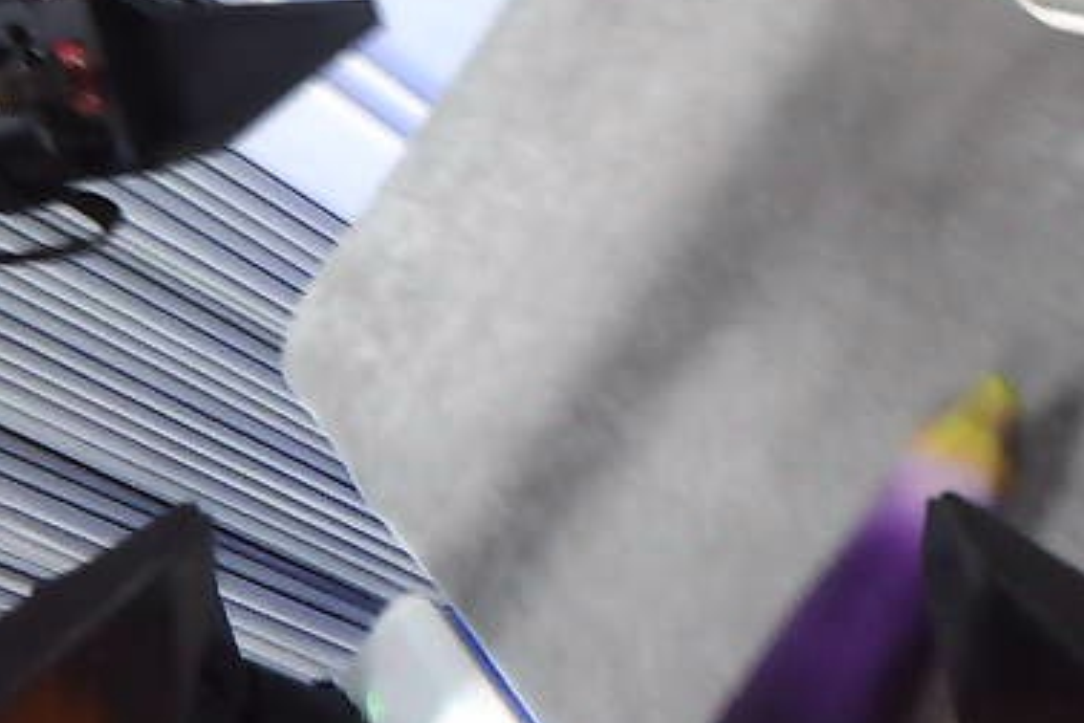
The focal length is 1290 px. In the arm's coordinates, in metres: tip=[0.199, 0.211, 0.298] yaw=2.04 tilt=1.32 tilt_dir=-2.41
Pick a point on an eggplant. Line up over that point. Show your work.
Eggplant: at (850, 664)
Where the gripper would land: below the picture
Error right in the picture ≈ -0.116 m
Error up in the picture ≈ 0.129 m
Picture right, in the arm's axes = (cos(yaw), sin(yaw)) = (cos(2.04), sin(2.04)) = (-0.452, 0.892)
Picture up, in the arm's axes = (-sin(yaw), cos(yaw)) = (-0.892, -0.452)
Move = error right × picture right + error up × picture up = -0.116 × (-0.452, 0.892) + 0.129 × (-0.892, -0.452) = (-0.063, -0.162) m
Goal = tip + move = (0.199, 0.211) + (-0.063, -0.162) = (0.136, 0.049) m
Length of the move = √((-0.063)² + (-0.162)²) = 0.174 m
Lined up before the move (within 0.02 m)? 0.174 ≥ 0.02, so no
